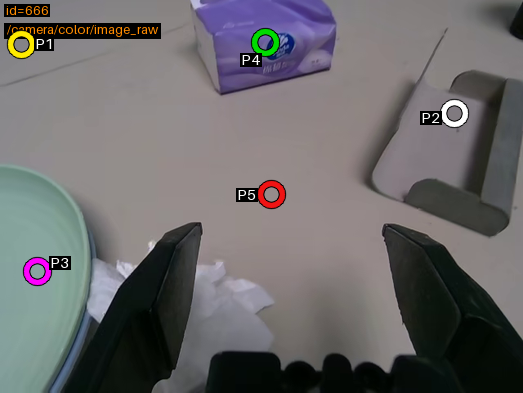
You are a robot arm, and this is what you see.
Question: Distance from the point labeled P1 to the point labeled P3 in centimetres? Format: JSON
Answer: {"answer_cm": 33.9}

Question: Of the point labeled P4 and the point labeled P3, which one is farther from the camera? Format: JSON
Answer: {"answer": "point labeled P4"}

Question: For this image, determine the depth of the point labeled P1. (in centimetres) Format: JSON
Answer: {"answer_cm": 37.5}

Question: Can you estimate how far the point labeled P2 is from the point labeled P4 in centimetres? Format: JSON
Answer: {"answer_cm": 17.5}

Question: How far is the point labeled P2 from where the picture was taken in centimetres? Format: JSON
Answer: {"answer_cm": 27.6}

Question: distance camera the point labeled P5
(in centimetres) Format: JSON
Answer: {"answer_cm": 22.8}

